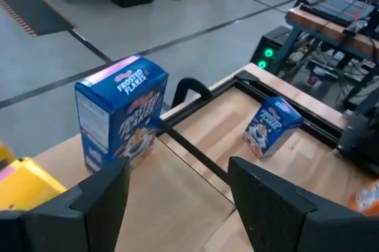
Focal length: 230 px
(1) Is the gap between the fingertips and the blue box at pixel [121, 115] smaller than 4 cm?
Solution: no
